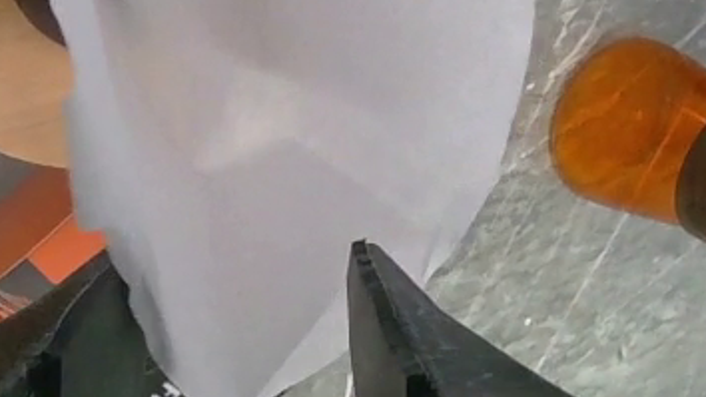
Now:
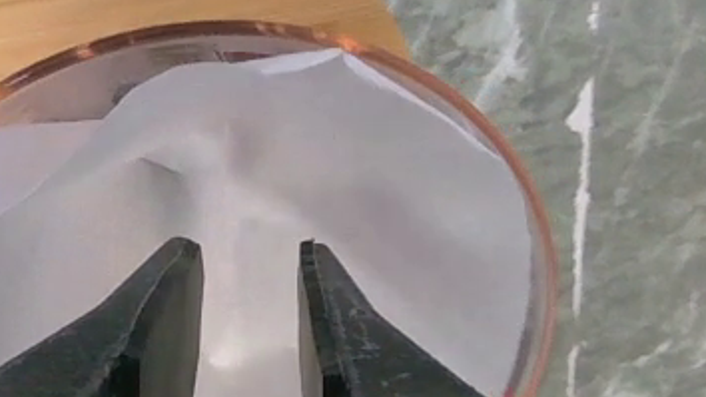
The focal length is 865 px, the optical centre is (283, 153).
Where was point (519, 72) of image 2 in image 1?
out of view
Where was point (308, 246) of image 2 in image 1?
moved
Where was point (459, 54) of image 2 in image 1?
out of view
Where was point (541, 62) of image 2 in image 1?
out of view
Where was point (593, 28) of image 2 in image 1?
out of view
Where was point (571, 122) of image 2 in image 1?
out of view
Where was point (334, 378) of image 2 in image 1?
on the gripper
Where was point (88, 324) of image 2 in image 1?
on the gripper
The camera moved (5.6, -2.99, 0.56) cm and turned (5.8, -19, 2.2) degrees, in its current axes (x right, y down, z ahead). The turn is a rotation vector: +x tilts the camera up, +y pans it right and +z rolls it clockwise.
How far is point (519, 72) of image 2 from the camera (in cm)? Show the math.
Same point in image 1: out of view, so can't triangulate
Depth ≈ 32.7 cm
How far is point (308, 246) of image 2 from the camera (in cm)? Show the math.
Same point in image 1: it moved, so can't triangulate
Depth ≈ 13.4 cm
